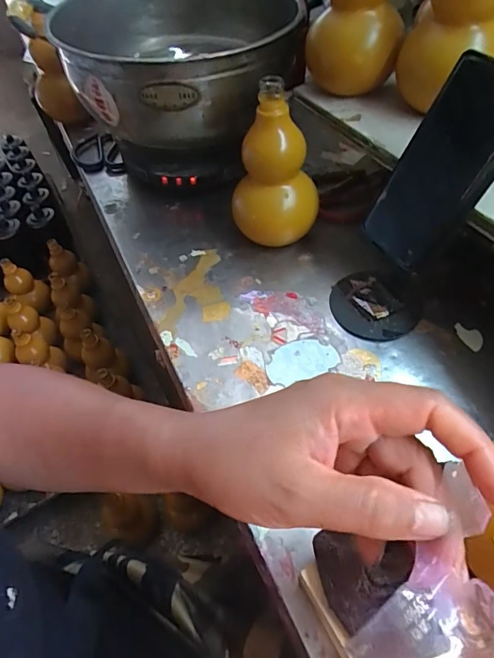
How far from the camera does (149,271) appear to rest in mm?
519

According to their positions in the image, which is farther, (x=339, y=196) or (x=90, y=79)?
(x=339, y=196)

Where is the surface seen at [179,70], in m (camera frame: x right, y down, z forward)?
(-0.070, -0.265, 0.445)

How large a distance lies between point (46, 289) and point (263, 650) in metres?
1.01

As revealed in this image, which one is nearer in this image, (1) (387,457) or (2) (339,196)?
(1) (387,457)

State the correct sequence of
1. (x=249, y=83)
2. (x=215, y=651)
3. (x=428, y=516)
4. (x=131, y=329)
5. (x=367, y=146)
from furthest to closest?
1. (x=131, y=329)
2. (x=249, y=83)
3. (x=367, y=146)
4. (x=215, y=651)
5. (x=428, y=516)

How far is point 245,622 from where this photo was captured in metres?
0.37

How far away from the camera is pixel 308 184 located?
1.636 feet

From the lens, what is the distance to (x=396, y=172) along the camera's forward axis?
1.328 feet

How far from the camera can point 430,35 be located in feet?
1.35

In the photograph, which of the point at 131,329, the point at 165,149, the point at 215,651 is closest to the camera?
the point at 215,651

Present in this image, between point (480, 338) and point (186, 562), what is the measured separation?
1.192 ft

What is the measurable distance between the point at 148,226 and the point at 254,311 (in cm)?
20.1

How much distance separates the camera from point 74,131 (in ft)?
2.44

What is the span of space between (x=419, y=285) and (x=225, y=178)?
0.30 metres

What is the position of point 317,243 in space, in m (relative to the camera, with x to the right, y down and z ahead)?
(0.088, -0.106, 0.544)

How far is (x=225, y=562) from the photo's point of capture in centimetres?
44.7

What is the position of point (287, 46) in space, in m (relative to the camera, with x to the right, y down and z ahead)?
(0.048, -0.334, 0.515)

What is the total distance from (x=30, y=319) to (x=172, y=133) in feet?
2.19

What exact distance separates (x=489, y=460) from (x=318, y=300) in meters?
0.31

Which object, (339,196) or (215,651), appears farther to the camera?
(339,196)

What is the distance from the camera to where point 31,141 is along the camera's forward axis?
1.76 m

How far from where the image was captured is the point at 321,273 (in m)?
0.50
